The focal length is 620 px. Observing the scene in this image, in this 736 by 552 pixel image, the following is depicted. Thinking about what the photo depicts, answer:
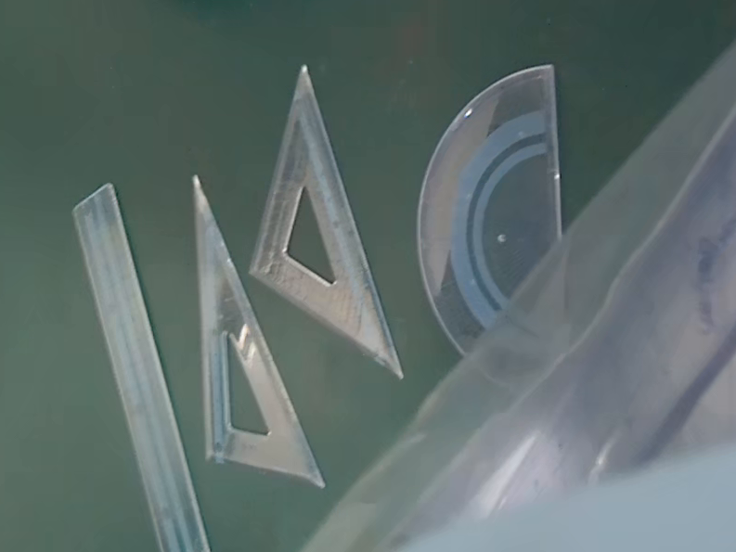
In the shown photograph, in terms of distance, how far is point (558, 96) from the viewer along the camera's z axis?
0.637ft

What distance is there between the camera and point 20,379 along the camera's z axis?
42.3 cm

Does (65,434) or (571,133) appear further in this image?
(65,434)

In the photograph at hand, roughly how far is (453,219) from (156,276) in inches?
6.78

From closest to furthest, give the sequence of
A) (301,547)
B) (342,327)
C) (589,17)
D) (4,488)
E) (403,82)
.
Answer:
1. (589,17)
2. (403,82)
3. (342,327)
4. (301,547)
5. (4,488)

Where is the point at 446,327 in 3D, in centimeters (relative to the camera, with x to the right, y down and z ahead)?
(3.1, 1.7, 22.9)

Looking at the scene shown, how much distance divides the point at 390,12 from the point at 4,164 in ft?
0.926

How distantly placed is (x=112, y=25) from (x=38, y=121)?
81mm

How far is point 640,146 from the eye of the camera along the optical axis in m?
0.178

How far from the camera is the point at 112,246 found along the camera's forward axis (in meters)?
0.355

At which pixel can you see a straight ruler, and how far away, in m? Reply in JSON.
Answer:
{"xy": [150, 414], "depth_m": 0.346}

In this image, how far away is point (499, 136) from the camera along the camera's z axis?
20.9 cm

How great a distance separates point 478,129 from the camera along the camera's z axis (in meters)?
0.214

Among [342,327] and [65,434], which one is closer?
[342,327]

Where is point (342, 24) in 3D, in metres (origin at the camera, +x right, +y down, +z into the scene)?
(-0.008, -0.092, 0.248)

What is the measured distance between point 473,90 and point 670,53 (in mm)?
68

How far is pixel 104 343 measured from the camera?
1.200ft

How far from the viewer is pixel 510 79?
20.5cm
